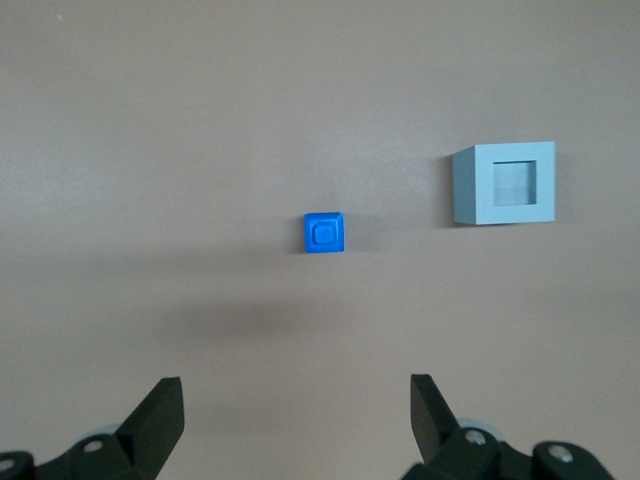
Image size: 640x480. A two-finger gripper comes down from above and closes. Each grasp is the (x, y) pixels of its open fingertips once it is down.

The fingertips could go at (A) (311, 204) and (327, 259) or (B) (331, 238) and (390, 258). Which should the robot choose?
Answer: A

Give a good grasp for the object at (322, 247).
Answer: [[296, 232], [351, 231]]

